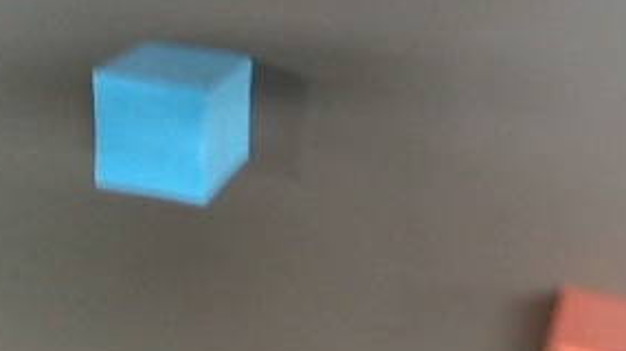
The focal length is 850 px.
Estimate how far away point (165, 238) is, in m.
0.497
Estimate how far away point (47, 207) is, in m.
0.503
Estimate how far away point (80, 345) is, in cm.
52.9
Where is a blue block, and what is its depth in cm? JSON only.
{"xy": [172, 123], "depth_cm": 40.2}
